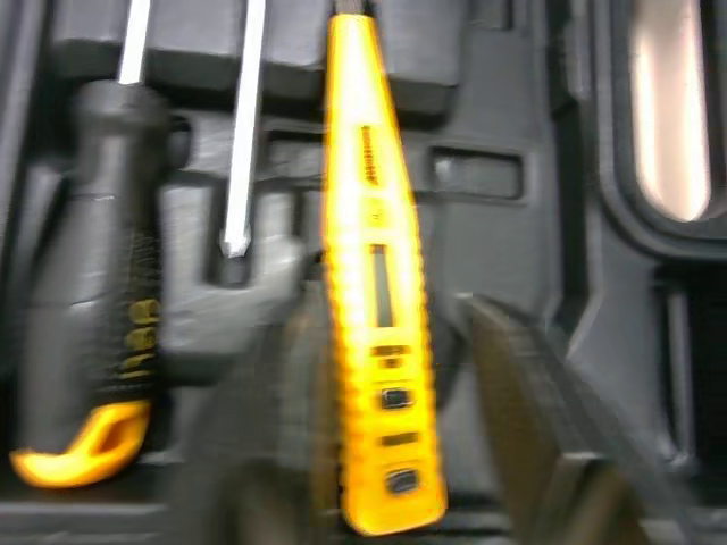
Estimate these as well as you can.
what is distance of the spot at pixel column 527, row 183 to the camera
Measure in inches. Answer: About 5.0 inches.
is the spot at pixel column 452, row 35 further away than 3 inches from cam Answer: Yes.
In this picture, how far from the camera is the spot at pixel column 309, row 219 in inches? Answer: Around 4.5 inches.
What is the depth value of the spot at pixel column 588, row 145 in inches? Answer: The spot at pixel column 588, row 145 sits about 4.9 inches away.
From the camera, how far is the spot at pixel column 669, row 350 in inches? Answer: Depth: 4.5 inches.
